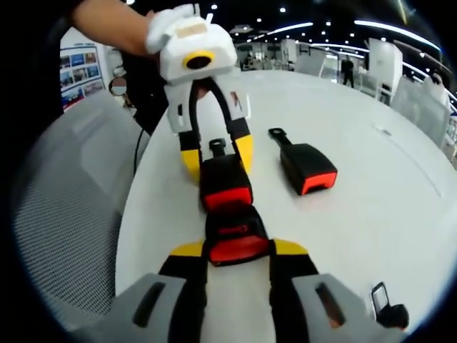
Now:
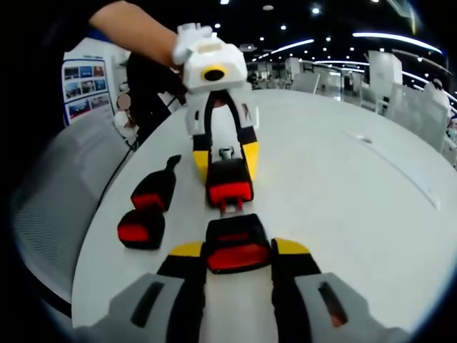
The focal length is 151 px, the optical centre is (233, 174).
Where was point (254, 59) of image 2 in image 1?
[249, 40]
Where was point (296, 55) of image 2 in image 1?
[293, 37]
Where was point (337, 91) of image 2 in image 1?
[333, 74]
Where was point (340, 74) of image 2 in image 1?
[337, 57]
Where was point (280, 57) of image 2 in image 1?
[276, 38]
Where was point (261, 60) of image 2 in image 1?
[256, 41]
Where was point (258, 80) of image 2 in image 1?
[253, 60]
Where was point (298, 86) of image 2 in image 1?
[301, 68]
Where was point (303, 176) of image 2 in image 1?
[355, 163]
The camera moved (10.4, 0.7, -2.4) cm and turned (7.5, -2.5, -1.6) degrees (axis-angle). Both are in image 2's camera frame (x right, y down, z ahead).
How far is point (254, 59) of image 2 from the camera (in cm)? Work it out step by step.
In image 1: (249, 40)
Lens distortion: too large to triangulate
Estimated depth ≈ 468.8 cm
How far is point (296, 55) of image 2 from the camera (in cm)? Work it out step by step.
In image 1: (293, 37)
Lens distortion: too large to triangulate
Estimated depth ≈ 403.2 cm
